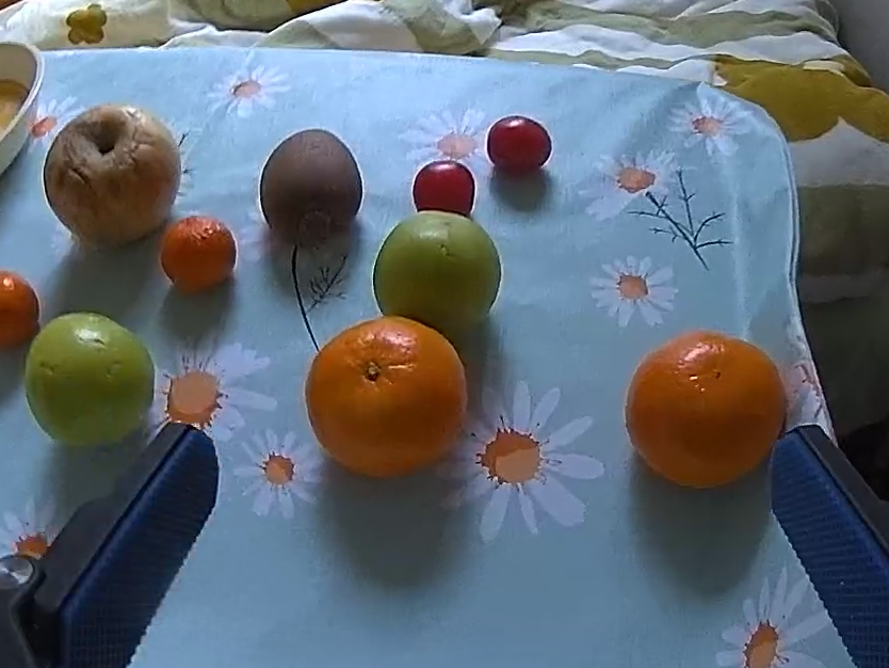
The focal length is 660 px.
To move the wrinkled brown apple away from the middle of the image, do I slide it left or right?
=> Left
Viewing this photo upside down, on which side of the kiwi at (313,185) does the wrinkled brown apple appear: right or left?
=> Right
